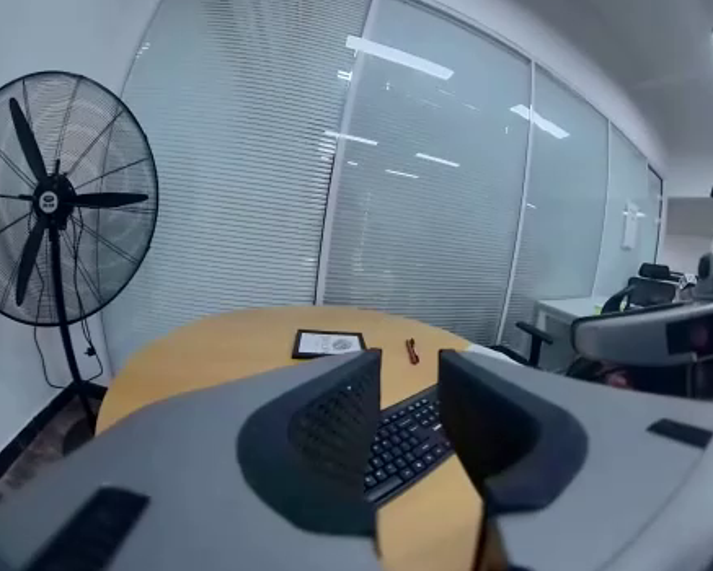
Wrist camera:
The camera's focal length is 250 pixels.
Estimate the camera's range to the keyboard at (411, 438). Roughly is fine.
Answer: About 15 inches.
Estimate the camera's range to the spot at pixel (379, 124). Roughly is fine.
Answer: About 35 inches.
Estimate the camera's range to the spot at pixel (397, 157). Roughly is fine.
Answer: About 37 inches.
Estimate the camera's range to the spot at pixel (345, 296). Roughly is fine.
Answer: About 43 inches.
